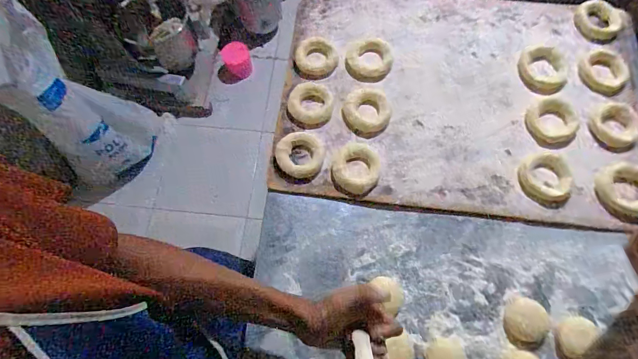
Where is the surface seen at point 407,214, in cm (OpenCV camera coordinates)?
(13.6, 5.4, 56.2)

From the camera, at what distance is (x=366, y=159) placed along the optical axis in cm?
58.4

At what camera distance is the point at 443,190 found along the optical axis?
0.568m

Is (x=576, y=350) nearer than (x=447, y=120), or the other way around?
(x=576, y=350)

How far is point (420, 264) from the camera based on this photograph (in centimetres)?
53.7

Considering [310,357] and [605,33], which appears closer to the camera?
[310,357]

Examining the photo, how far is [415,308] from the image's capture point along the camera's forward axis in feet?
1.680

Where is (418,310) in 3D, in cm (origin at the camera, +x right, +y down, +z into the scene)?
(13.9, 18.4, 51.2)

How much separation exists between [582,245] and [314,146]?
0.426m

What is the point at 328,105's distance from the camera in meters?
0.618

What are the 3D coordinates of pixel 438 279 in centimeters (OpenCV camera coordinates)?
(17.2, 14.5, 52.6)

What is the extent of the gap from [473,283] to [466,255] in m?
0.040

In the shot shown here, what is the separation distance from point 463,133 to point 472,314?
10.99 inches

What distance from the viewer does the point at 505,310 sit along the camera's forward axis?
506 millimetres

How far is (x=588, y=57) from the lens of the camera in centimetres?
63.1

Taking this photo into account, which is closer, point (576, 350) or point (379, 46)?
point (576, 350)

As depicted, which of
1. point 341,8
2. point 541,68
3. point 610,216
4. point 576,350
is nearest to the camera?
point 576,350

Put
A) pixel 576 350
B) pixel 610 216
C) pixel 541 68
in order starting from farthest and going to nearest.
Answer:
pixel 541 68 → pixel 610 216 → pixel 576 350

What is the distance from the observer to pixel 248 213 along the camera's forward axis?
0.559 meters

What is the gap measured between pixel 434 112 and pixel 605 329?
1.266 ft

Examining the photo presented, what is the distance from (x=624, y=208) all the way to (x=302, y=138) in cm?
49.6

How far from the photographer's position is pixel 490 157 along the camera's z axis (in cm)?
58.1

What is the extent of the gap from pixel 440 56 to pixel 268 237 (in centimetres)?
43.3
